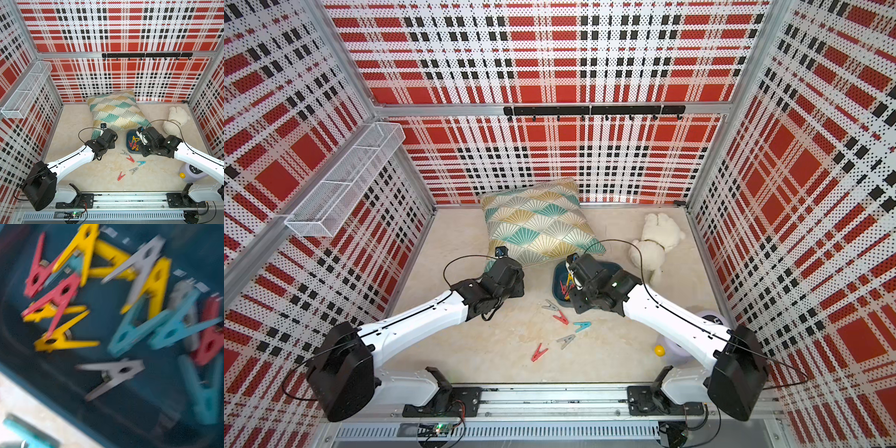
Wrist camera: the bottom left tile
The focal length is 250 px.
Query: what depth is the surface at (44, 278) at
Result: roughly 0.222 meters
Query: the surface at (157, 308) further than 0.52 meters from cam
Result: no
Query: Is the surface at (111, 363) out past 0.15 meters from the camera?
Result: yes
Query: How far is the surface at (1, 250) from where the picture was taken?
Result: roughly 0.186 meters
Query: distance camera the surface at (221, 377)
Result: roughly 0.269 meters
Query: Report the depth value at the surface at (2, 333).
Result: roughly 0.215 meters
